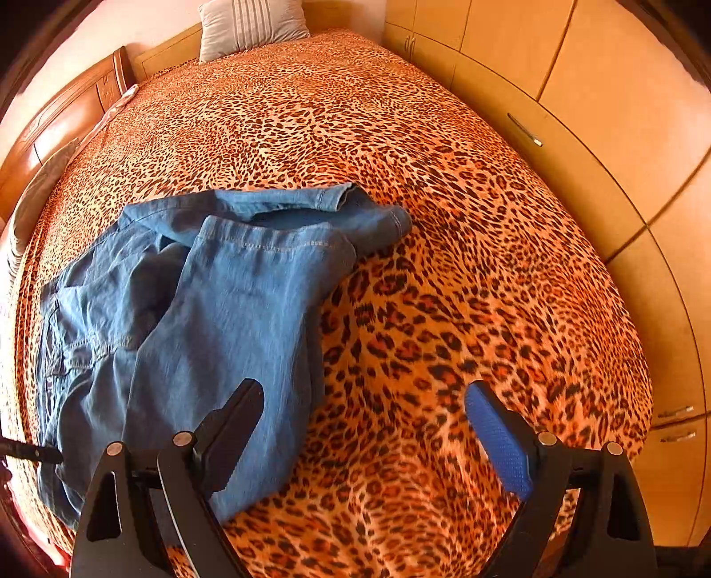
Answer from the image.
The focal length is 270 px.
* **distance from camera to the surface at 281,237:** 7.6 inches
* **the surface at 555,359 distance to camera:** 8.6 inches
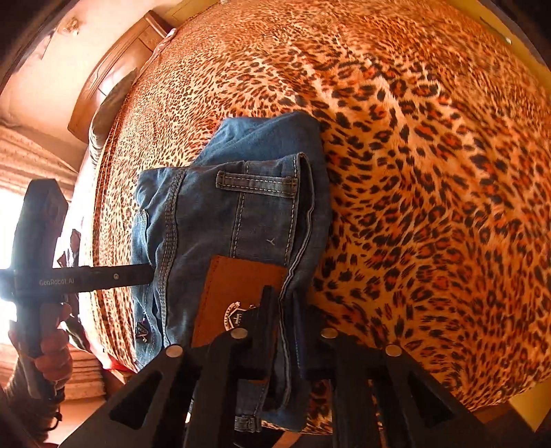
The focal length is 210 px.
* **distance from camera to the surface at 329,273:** 5.6 inches
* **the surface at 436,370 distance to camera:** 3.6 inches
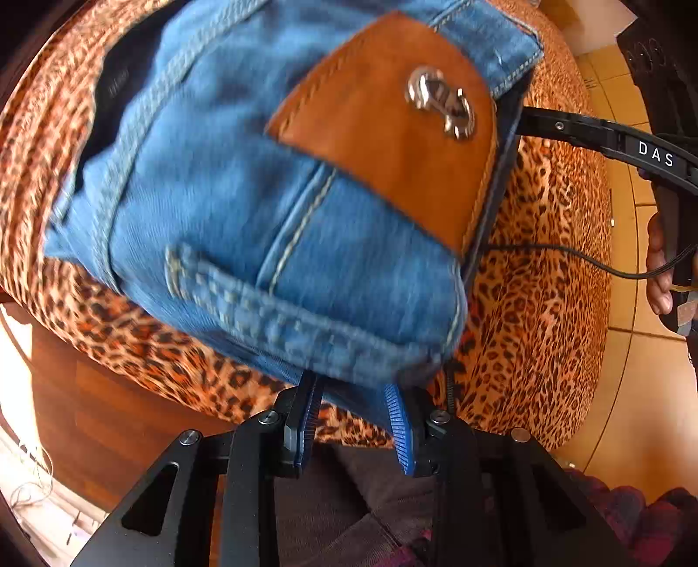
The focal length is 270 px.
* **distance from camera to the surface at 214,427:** 5.5 inches
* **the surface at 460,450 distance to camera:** 2.4 inches
